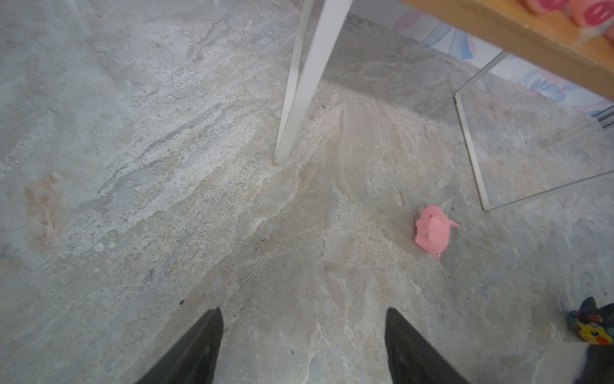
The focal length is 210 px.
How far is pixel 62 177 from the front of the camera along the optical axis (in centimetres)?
16.6

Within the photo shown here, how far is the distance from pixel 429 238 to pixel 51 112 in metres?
0.356

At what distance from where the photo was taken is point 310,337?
17.3 cm

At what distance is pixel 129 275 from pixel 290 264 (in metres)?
0.120

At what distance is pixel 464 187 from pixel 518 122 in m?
0.243

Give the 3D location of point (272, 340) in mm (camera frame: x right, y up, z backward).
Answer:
(-23, -105, -165)

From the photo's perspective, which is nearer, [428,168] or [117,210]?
[117,210]

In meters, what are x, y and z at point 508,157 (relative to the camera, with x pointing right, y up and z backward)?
(0.335, 0.058, -0.349)

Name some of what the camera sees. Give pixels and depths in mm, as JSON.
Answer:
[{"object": "pink pig", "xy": [432, 229], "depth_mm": 217}, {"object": "rack leg", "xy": [299, 99], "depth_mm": 150}]

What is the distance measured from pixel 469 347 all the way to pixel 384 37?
43.1 cm

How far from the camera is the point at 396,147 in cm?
28.3

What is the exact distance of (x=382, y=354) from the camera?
0.184 m

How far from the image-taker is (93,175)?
0.565 feet

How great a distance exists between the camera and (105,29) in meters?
0.224

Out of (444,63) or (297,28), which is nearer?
(297,28)

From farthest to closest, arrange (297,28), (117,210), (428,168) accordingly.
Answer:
(297,28) → (428,168) → (117,210)

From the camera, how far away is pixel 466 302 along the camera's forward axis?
0.227 metres

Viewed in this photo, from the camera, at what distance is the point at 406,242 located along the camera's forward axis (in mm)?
232
